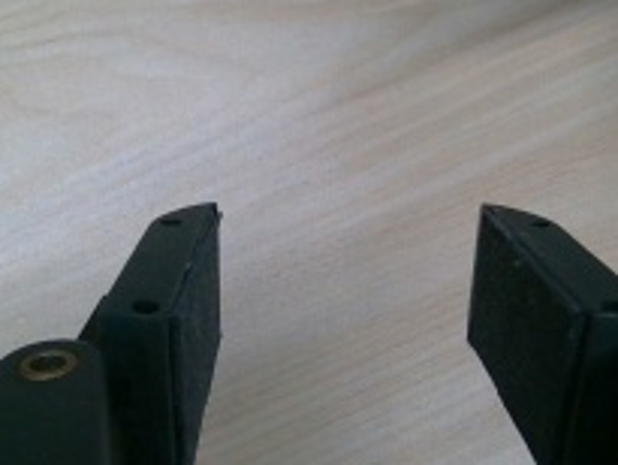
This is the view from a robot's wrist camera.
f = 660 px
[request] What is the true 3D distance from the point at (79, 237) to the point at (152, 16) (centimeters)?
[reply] about 6.3 cm
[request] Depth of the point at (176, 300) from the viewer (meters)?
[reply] about 0.081 m
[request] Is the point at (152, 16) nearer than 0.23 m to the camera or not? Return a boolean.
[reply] true
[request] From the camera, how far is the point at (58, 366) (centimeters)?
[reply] about 7.5 cm
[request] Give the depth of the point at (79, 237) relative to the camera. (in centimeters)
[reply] about 15.1 cm
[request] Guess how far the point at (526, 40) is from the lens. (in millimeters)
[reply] about 189 mm
